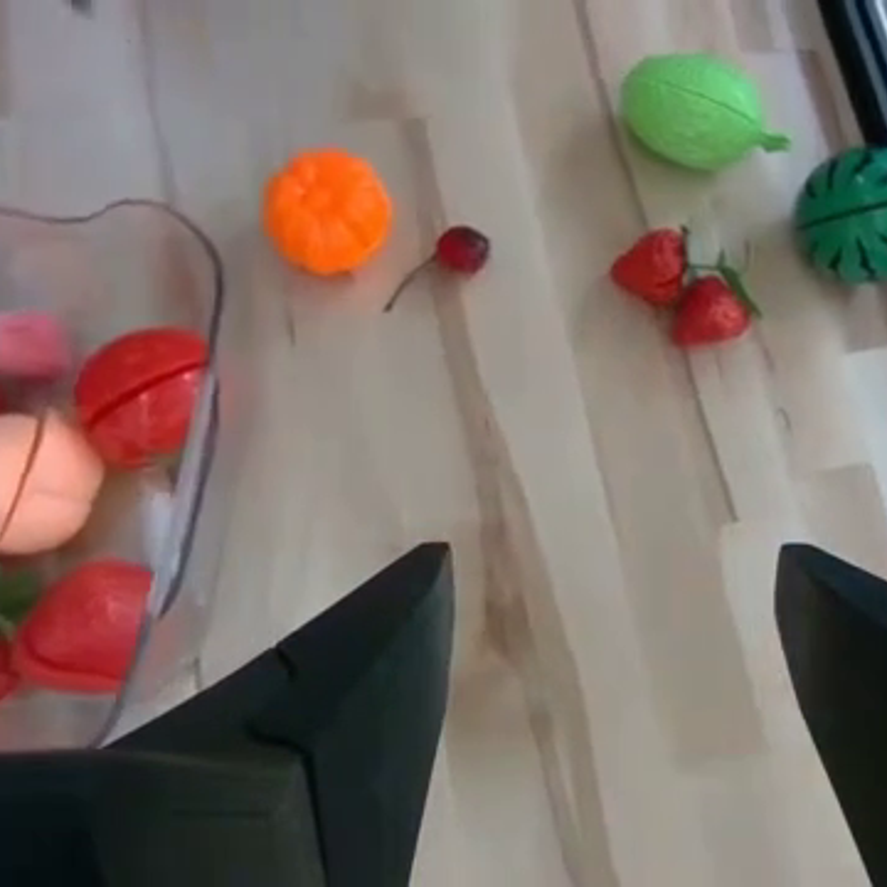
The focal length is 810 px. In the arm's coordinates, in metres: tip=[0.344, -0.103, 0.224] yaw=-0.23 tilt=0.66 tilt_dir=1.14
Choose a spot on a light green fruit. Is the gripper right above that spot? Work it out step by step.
Light green fruit: pixel (688, 97)
Spot straight below the gripper: (499, 641)
Offset right in the image ≈ 0.075 m
Offset up in the image ≈ 0.236 m
Image right, in the arm's axes = (cos(yaw), sin(yaw)) = (cos(-0.23), sin(-0.23)) = (0.974, -0.228)
Image up, in the arm's axes = (-sin(yaw), cos(yaw)) = (0.228, 0.974)
Move = offset right · image right + offset up · image up = 0.075 · (0.974, -0.228) + 0.236 · (0.228, 0.974) = (0.127, 0.213) m
Target = tip + move = (0.344, -0.103) + (0.127, 0.213) = (0.471, 0.110) m
Distance to move = √(0.127² + 0.213²) = 0.248 m
Lined up (within 0.02 m)? 0.248 ≥ 0.02, so no
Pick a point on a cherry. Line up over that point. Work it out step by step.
Cherry: pixel (461, 245)
Spot straight below the gripper: (499, 641)
Offset right in the image ≈ -0.023 m
Offset up in the image ≈ 0.167 m
Image right, in the arm's axes = (cos(yaw), sin(yaw)) = (cos(-0.23), sin(-0.23)) = (0.974, -0.228)
Image up, in the arm's axes = (-sin(yaw), cos(yaw)) = (0.228, 0.974)
Move = offset right · image right + offset up · image up = -0.023 · (0.974, -0.228) + 0.167 · (0.228, 0.974) = (0.016, 0.168) m
Target = tip + move = (0.344, -0.103) + (0.016, 0.168) = (0.360, 0.065) m
Distance to move = √(0.016² + 0.168²) = 0.169 m
Already lined up (within 0.02 m)? 0.169 ≥ 0.02, so no
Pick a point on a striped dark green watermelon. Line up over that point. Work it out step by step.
Striped dark green watermelon: pixel (868, 213)
Spot straight below the gripper: (499, 641)
Offset right in the image ≈ 0.153 m
Offset up in the image ≈ 0.181 m
Image right, in the arm's axes = (cos(yaw), sin(yaw)) = (cos(-0.23), sin(-0.23)) = (0.974, -0.228)
Image up, in the arm's axes = (-sin(yaw), cos(yaw)) = (0.228, 0.974)
Move = offset right · image right + offset up · image up = 0.153 · (0.974, -0.228) + 0.181 · (0.228, 0.974) = (0.190, 0.141) m
Target = tip + move = (0.344, -0.103) + (0.190, 0.141) = (0.534, 0.038) m
Distance to move = √(0.190² + 0.141²) = 0.237 m
Already lined up (within 0.02 m)? 0.237 ≥ 0.02, so no
